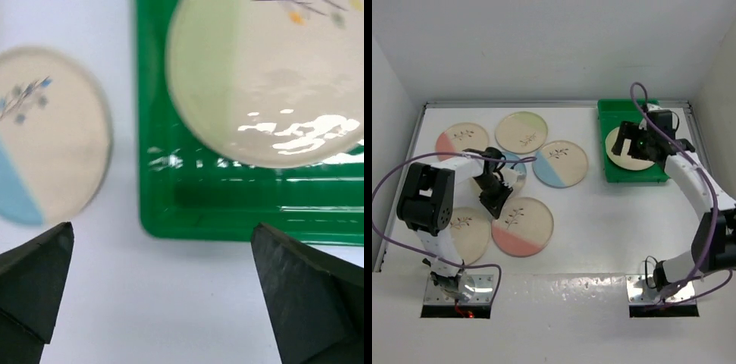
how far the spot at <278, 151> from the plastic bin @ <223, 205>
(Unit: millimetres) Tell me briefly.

I get 78 millimeters.

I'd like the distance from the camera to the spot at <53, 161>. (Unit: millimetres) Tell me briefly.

336 millimeters, roughly.

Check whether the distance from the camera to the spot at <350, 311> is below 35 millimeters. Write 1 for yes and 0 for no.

0

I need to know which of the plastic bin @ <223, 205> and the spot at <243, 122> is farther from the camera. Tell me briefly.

That would be the plastic bin @ <223, 205>.

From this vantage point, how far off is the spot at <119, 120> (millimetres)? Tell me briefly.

I'd estimate 318 millimeters.

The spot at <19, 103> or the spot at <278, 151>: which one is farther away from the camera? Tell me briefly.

Looks like the spot at <19, 103>.

